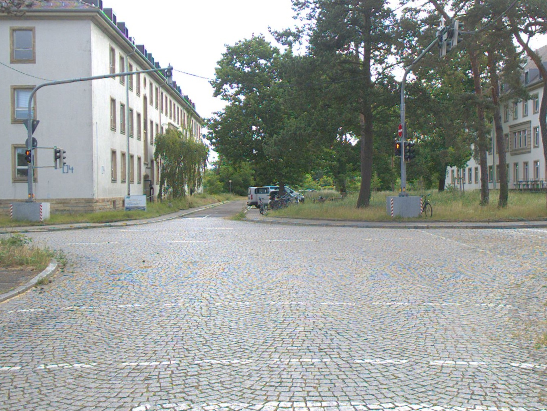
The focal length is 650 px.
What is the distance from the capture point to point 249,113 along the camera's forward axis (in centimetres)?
4710

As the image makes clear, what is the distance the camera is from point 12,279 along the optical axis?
451 inches

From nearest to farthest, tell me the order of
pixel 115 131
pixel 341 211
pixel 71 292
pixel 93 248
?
1. pixel 71 292
2. pixel 93 248
3. pixel 341 211
4. pixel 115 131

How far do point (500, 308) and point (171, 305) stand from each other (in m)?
4.37

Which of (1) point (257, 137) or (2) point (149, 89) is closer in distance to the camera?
(1) point (257, 137)

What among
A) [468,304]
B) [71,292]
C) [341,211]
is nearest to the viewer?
[468,304]

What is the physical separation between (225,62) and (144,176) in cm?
1318

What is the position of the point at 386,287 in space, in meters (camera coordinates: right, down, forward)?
(1.78, 1.22, 10.16)

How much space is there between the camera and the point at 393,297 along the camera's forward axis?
9.10m

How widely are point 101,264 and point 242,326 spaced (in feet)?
25.1

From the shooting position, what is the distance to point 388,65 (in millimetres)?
36109

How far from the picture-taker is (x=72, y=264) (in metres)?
14.1

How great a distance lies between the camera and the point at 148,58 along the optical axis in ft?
213

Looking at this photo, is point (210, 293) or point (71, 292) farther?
point (71, 292)

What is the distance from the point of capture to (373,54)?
32.9 meters

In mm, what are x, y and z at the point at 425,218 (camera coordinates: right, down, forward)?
(6771, 556, 28744)

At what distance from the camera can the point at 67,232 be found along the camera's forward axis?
84.4 feet

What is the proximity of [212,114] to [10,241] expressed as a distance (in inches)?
1426

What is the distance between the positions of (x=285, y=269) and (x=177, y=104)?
6751 centimetres

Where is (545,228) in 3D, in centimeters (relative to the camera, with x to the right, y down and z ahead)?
(1001, 81, 2354)

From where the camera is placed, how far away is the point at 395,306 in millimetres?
8533

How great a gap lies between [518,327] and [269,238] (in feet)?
43.4

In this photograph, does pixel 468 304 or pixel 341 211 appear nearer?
pixel 468 304
